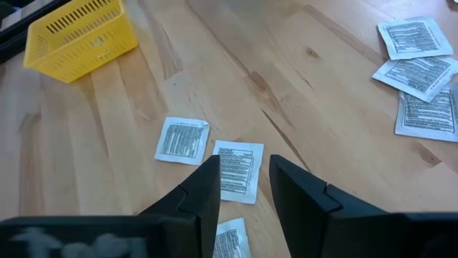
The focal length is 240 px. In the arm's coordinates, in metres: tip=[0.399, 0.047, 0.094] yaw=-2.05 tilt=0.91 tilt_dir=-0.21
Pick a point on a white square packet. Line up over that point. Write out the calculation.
White square packet: pixel (237, 172)
Where the gripper would land: (280, 207)
Gap right in the picture: about -0.035 m
Gap up in the picture: about 0.033 m
Picture right, in the arm's axes = (cos(yaw), sin(yaw)) = (cos(-2.05), sin(-2.05)) = (-0.461, -0.887)
Picture up, in the arm's axes = (-sin(yaw), cos(yaw)) = (0.887, -0.461)
Move = gap right * picture right + gap up * picture up = -0.035 * (-0.461, -0.887) + 0.033 * (0.887, -0.461) = (0.045, 0.016) m
Target = tip + move = (0.399, 0.047) + (0.045, 0.016) = (0.444, 0.063) m
Length of the move = sqrt(0.045^2 + 0.016^2) = 0.048 m
Lined up to begin with (within 0.02 m)? 0.048 >= 0.02, so no
